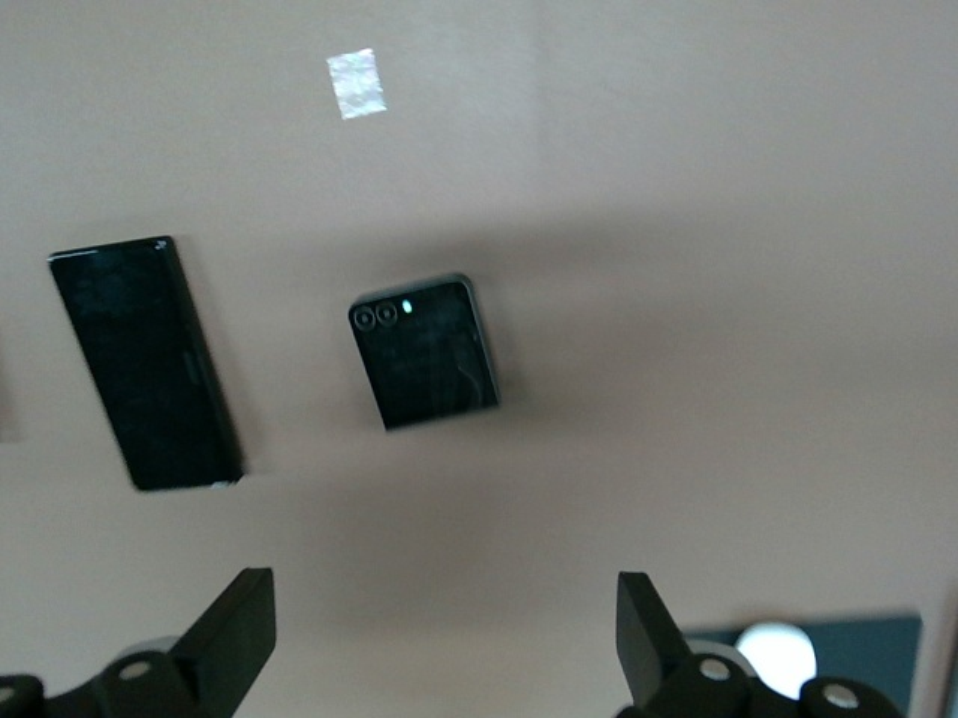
object width the slim phone @ x=124, y=292: 7 cm
estimated depth of the slim phone @ x=124, y=292: 33 cm
the slim phone @ x=124, y=292 end-to-end length: 15 cm
